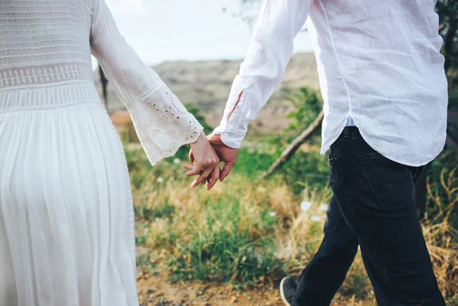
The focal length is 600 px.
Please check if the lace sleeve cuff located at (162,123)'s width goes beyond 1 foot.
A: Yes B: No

B

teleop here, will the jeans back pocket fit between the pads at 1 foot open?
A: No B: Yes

B

